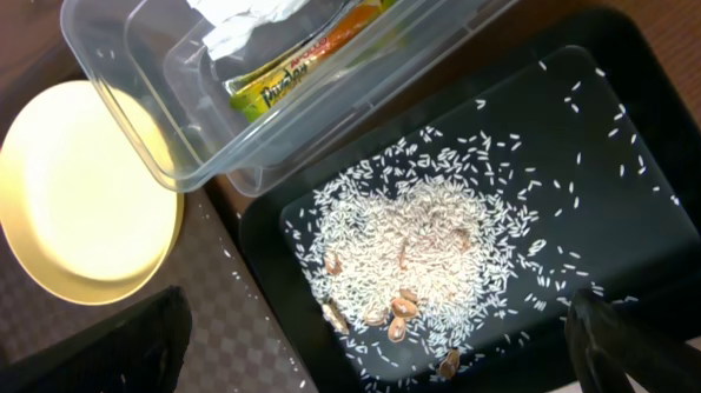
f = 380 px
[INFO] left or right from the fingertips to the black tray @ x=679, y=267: right
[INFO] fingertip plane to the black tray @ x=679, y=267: 120 millimetres
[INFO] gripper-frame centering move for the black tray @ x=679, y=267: 188 millimetres to the right / 74 millimetres down
